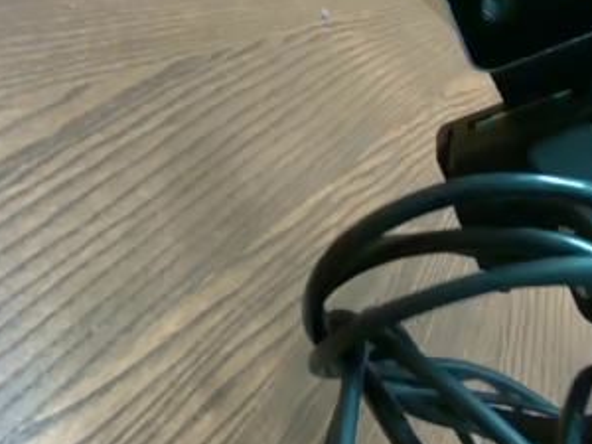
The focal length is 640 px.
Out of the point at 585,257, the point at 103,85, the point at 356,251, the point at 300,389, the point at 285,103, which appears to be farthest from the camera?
the point at 285,103

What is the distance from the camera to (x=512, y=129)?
6.91 inches

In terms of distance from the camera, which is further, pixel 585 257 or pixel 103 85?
pixel 103 85

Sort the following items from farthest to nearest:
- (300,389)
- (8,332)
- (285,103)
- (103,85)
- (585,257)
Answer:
(285,103), (103,85), (300,389), (8,332), (585,257)

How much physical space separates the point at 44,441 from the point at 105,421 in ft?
0.072

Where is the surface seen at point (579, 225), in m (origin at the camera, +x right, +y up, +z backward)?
(0.067, -0.001, -0.143)

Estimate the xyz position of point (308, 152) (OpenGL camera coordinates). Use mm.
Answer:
(11, 47, -451)

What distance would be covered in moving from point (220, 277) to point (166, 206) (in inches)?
1.76

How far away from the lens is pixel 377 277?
1.309 ft

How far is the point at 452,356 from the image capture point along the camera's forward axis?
0.392 meters

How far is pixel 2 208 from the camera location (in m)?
0.279

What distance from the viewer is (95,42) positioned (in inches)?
15.37

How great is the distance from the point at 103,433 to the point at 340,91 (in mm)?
373

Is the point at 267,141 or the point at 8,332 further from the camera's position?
the point at 267,141

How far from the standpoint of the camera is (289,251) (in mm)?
366

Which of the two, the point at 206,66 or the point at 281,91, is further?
the point at 281,91

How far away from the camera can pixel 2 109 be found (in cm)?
31.5

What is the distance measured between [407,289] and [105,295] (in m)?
0.201

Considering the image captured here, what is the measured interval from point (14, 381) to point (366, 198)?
10.90 inches

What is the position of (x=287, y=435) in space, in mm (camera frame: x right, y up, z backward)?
(-3, -93, -279)

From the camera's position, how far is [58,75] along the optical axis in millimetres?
352

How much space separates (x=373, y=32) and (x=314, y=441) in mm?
512

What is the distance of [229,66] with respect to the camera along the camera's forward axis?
0.463 meters
